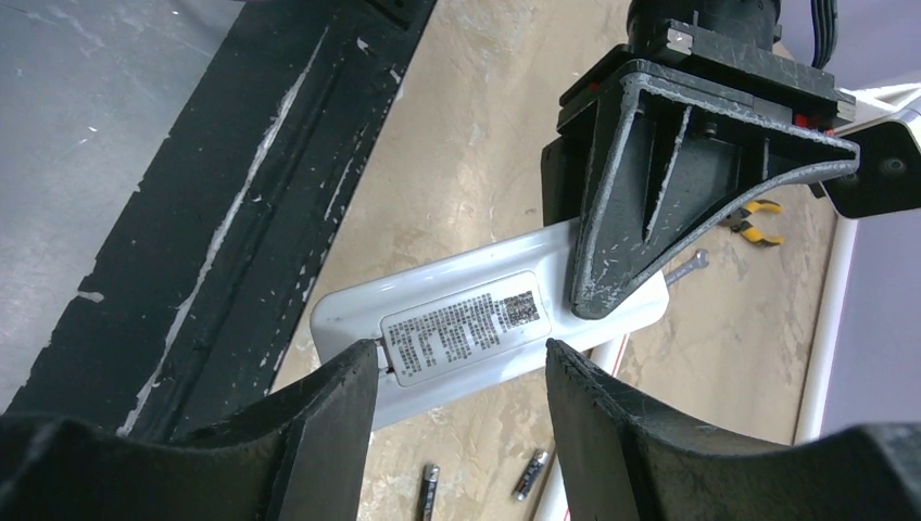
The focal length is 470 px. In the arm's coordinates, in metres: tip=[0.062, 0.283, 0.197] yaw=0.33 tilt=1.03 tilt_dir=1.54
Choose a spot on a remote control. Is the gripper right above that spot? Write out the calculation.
Remote control: at (468, 325)
Going straight down, the gripper lands at: (445, 348)
Error right in the image ≈ 0.008 m
Error up in the image ≈ 0.008 m
Image right, in the arm's axes = (cos(yaw), sin(yaw)) = (cos(0.33), sin(0.33)) = (0.946, 0.324)
Image up, in the arm's axes = (-sin(yaw), cos(yaw)) = (-0.324, 0.946)
Move = error right · image right + error up · image up = 0.008 · (0.946, 0.324) + 0.008 · (-0.324, 0.946) = (0.005, 0.010) m
Goal = tip + move = (0.062, 0.283) + (0.005, 0.010) = (0.067, 0.293) m
Length of the move = √(0.005² + 0.010²) = 0.011 m
Lined up (within 0.02 m)? 0.011 < 0.02, so yes
